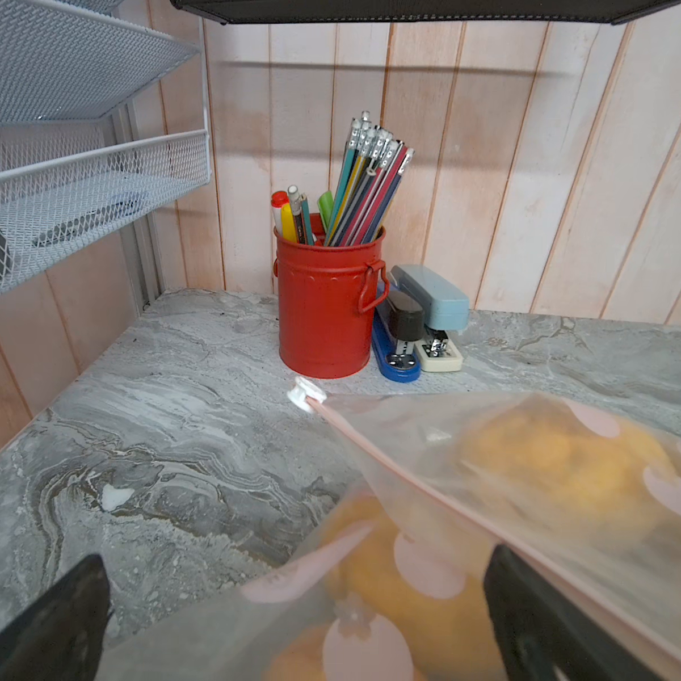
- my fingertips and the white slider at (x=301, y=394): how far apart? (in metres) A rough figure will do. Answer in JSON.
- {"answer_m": 0.23}
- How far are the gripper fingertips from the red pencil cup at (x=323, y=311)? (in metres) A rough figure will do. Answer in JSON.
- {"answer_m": 0.23}
